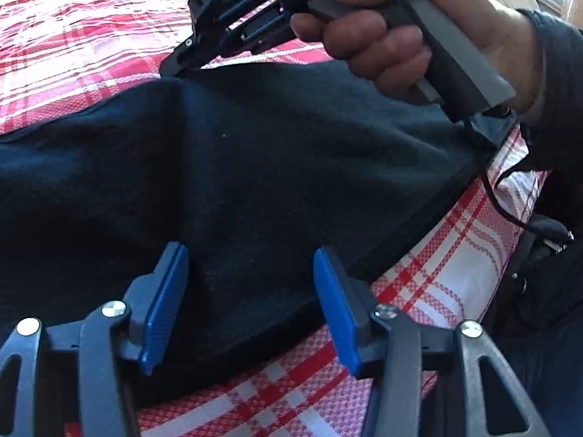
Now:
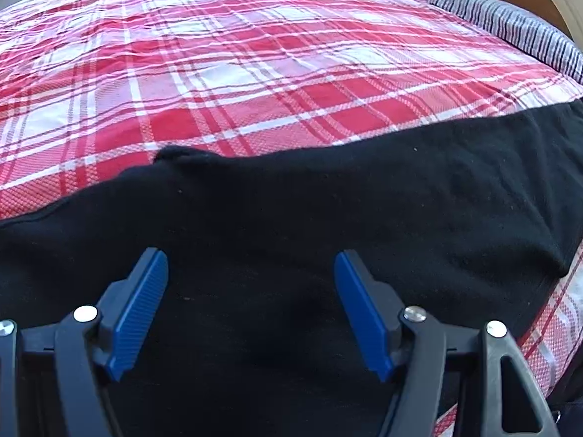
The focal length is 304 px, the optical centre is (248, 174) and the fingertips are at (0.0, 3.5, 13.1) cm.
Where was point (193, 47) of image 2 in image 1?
[164, 17]
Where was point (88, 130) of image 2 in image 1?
[96, 69]
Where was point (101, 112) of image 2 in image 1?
[104, 58]
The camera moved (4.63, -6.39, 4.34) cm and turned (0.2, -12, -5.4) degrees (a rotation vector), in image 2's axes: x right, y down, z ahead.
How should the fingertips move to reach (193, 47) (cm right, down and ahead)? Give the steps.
Match in image 1: (164, 17)
Lens distortion: too large to triangulate
Depth ≈ 30.6 cm
Right of the camera ≈ -6.0 cm
Down from the camera ≈ -13.8 cm
Offset = (right, down, depth) − fingertips = (-6.0, -13.8, 30.6) − (0.0, 3.5, 13.1) = (-6.0, -17.3, 17.5) cm
Between the fingers? no
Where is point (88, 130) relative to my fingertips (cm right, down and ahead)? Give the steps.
Match in image 1: (96, 69)
Lens distortion: large, but it has little effect on this depth
With the camera's turn undone = (96, 69) rotated by (-0.2, 12, 5.4) degrees = (178, 68)
Shift in x = 178 − 88 = 90 px
Pixels from centre = 178 − 248 = -70 px
Depth = (focal length × move right − pixels from centre × move ahead) / shift = (304 × 4.63 − (-70) × 4.34) / 90 = (1407.52 − (-303.8)) / 90 = 1711.32 / 90 = 19.0 cm
Right of the camera ≈ -11.2 cm
Down from the camera ≈ -3.1 cm
Offset = (right, down, depth) − fingertips = (-11.2, -3.1, 19.0) − (0.0, 3.5, 13.1) = (-11.2, -6.6, 5.9) cm
Between the fingers? no
